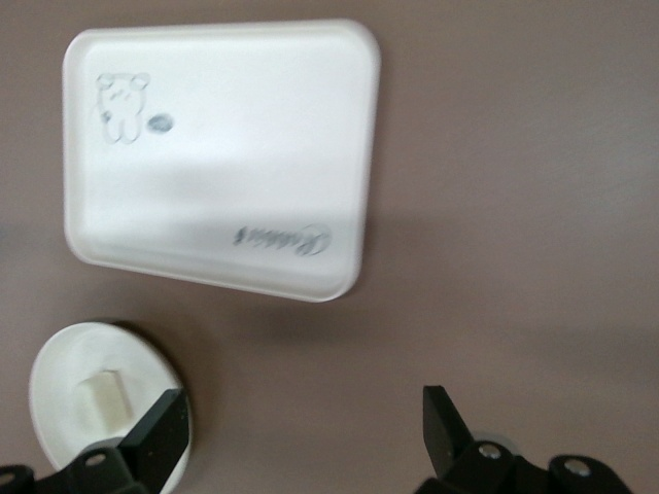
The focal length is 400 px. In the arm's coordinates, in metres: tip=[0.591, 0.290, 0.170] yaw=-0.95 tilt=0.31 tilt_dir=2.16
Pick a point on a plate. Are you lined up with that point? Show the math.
Plate: pixel (221, 154)
Spot straight below the gripper: (381, 300)
Error right in the image ≈ -0.139 m
Error up in the image ≈ 0.122 m
Image right, in the arm's axes = (cos(yaw), sin(yaw)) = (cos(-0.95), sin(-0.95)) = (0.582, -0.813)
Image up, in the arm's axes = (-sin(yaw), cos(yaw)) = (0.813, 0.582)
Move = error right × image right + error up × image up = -0.139 × (0.582, -0.813) + 0.122 × (0.813, 0.582) = (0.018, 0.184) m
Target = tip + move = (0.591, 0.290) + (0.018, 0.184) = (0.609, 0.474) m
Distance to move = √(0.018² + 0.184²) = 0.185 m
Lined up (within 0.02 m)? 0.185 ≥ 0.02, so no
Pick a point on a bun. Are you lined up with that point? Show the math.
Bun: pixel (102, 397)
Spot straight below the gripper: (381, 300)
Error right in the image ≈ -0.277 m
Error up in the image ≈ -0.113 m
Image right, in the arm's axes = (cos(yaw), sin(yaw)) = (cos(-0.95), sin(-0.95)) = (0.582, -0.813)
Image up, in the arm's axes = (-sin(yaw), cos(yaw)) = (0.813, 0.582)
Move = error right × image right + error up × image up = -0.277 × (0.582, -0.813) + (-0.113) × (0.813, 0.582) = (-0.253, 0.159) m
Target = tip + move = (0.591, 0.290) + (-0.253, 0.159) = (0.338, 0.449) m
Distance to move = √((-0.253)² + 0.159²) = 0.299 m
Lined up (within 0.02 m)? 0.299 ≥ 0.02, so no
